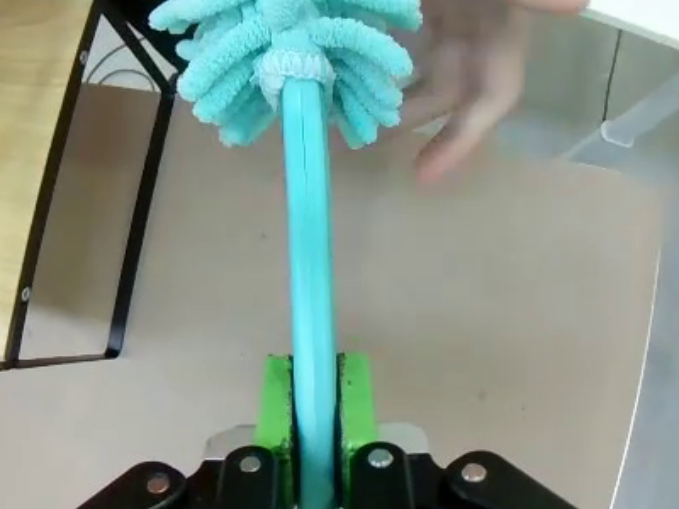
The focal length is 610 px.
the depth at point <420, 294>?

The depth is 17.0 in.

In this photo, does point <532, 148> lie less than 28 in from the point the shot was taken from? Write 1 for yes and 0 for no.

0

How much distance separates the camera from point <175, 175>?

17.3 in or so.

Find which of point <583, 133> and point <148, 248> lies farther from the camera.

Point <583, 133> is further.

